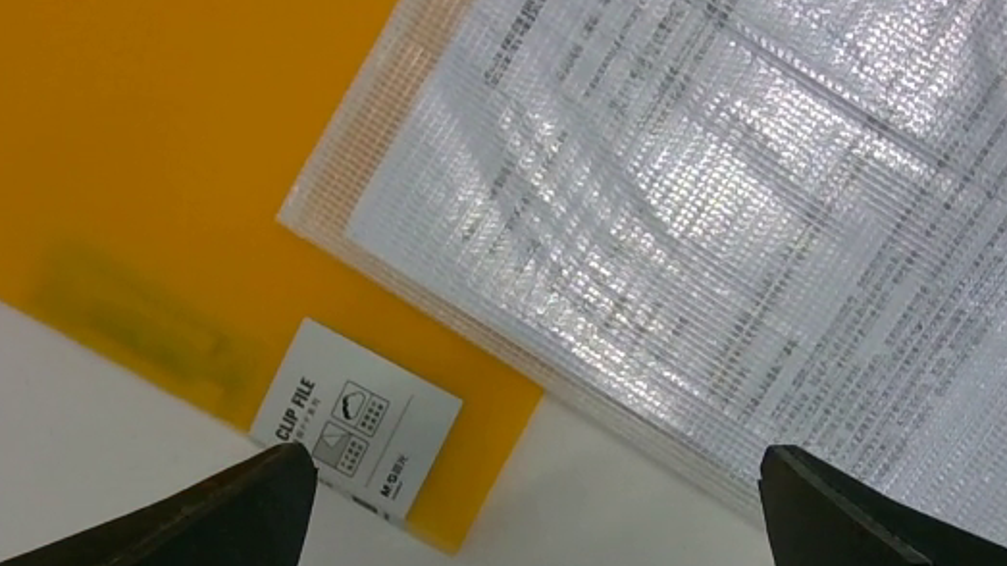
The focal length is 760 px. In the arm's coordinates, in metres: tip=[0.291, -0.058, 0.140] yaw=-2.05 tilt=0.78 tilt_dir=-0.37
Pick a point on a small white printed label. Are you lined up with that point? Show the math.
Small white printed label: pixel (372, 424)
Going straight down, the gripper lands at: (590, 381)
Offset right in the image: about -0.084 m
Offset up in the image: about -0.017 m
Image right, in the arm's axes = (cos(yaw), sin(yaw)) = (cos(-2.05), sin(-2.05)) = (-0.461, -0.887)
Image up, in the arm's axes = (-sin(yaw), cos(yaw)) = (0.887, -0.461)
Move = offset right * image right + offset up * image up = -0.084 * (-0.461, -0.887) + (-0.017) * (0.887, -0.461) = (0.024, 0.082) m
Target = tip + move = (0.291, -0.058) + (0.024, 0.082) = (0.315, 0.024) m
Length of the move = sqrt(0.024^2 + 0.082^2) = 0.085 m
Lined up (within 0.02 m)? 0.085 >= 0.02, so no
